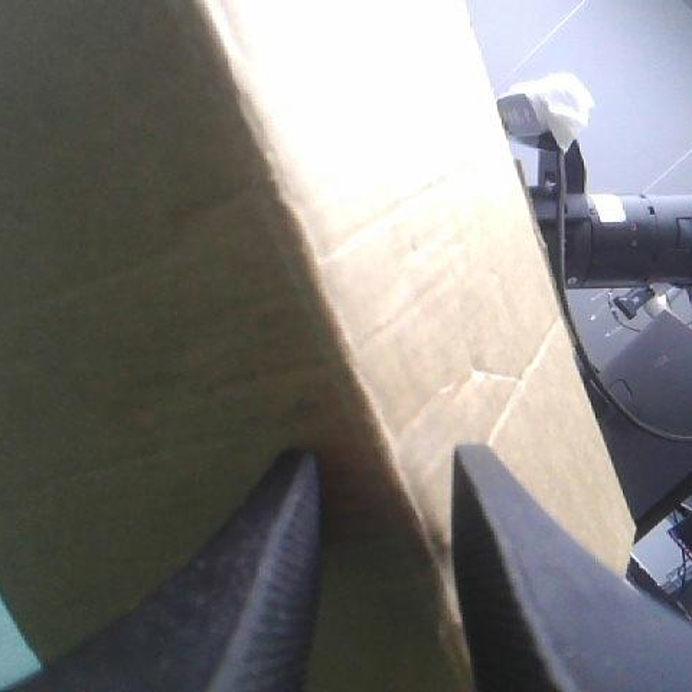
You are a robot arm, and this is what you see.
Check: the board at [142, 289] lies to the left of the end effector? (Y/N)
Y.
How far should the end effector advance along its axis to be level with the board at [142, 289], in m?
About 0.006 metres.
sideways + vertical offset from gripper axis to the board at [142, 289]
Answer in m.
0.039 metres to the left; 0.035 metres up.
